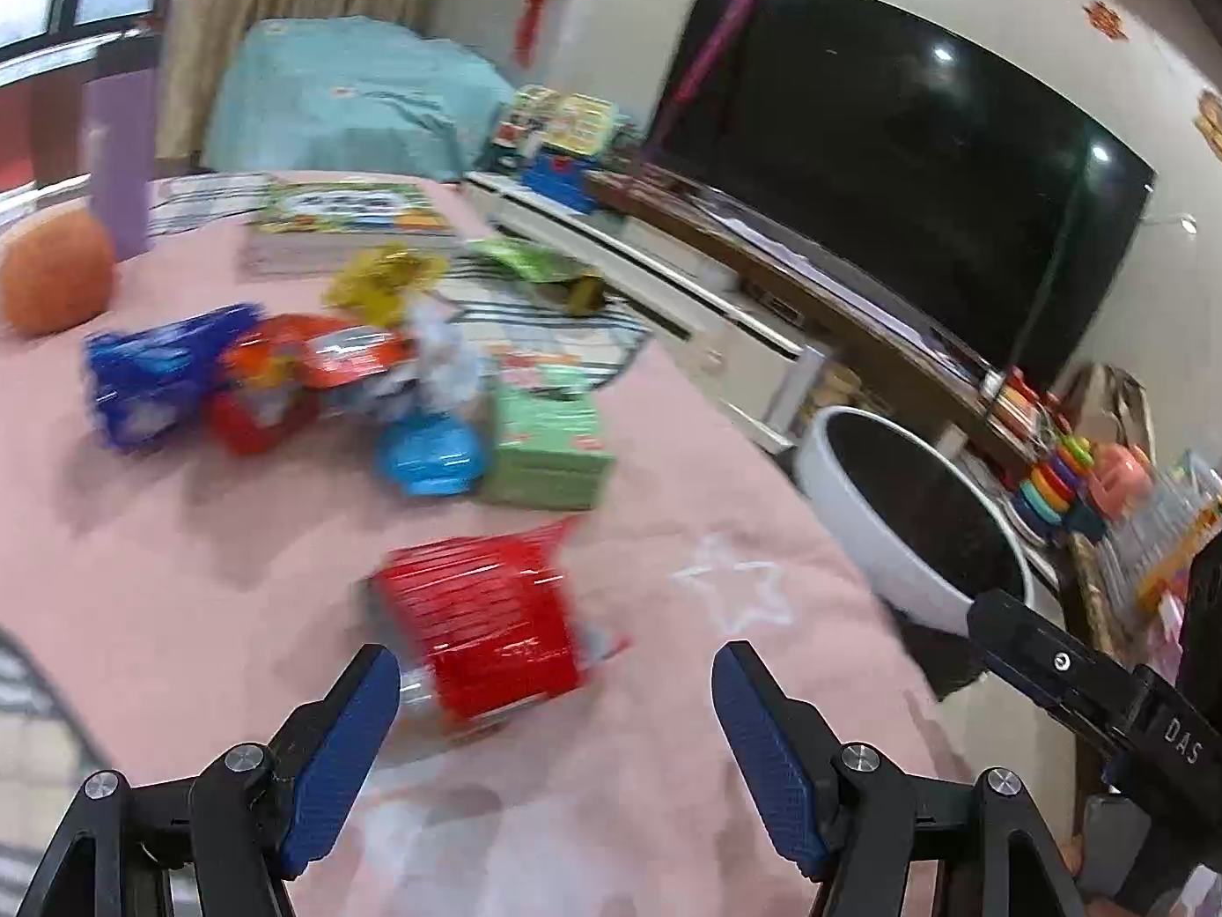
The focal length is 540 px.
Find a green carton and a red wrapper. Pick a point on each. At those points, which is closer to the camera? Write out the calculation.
Green carton: pixel (547, 451), depth ~ 21.8 cm
Red wrapper: pixel (489, 627), depth ~ 13.6 cm
Depths: 13.6 < 21.8
Answer: red wrapper
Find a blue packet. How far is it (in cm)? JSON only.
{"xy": [155, 372], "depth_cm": 17.1}
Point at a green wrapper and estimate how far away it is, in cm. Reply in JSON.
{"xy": [533, 262], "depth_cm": 39.2}
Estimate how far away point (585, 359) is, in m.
0.346
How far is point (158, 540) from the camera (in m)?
0.169
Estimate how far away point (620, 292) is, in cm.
128.0
